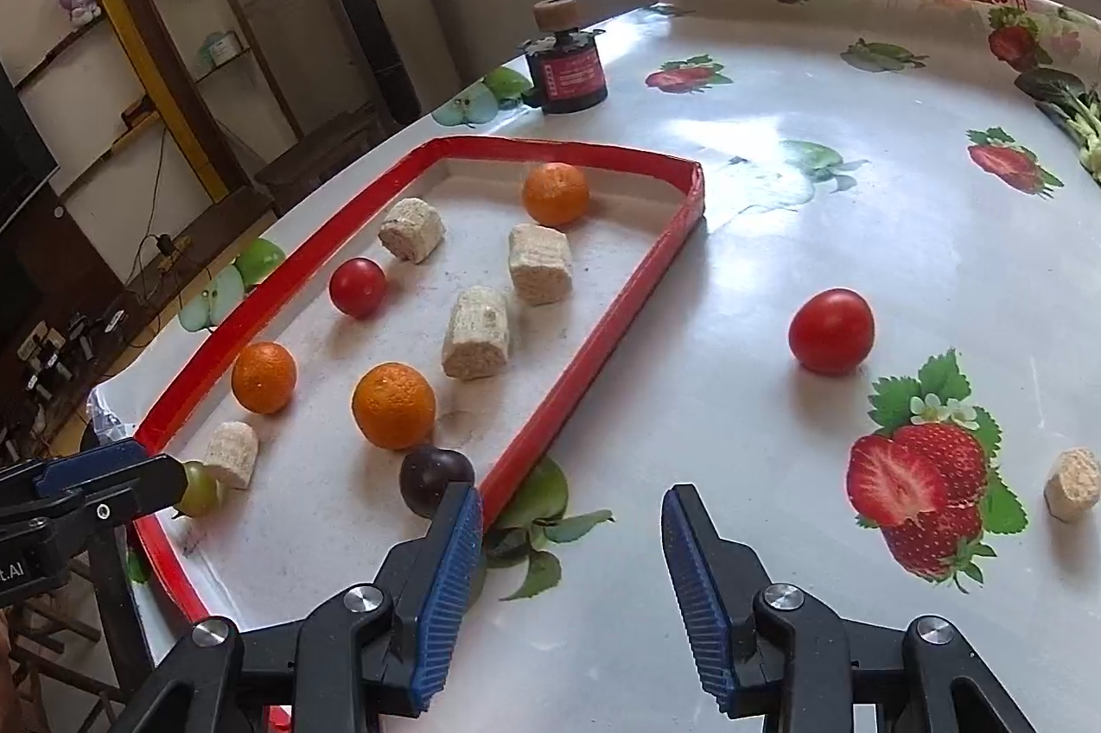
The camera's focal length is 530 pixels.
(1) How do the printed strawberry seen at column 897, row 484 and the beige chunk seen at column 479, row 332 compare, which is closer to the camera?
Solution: the printed strawberry
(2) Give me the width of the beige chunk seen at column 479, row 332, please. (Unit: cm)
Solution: 2.5 cm
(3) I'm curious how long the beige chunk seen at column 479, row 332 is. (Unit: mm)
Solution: 40 mm
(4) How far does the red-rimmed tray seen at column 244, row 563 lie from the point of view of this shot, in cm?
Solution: 19.1 cm
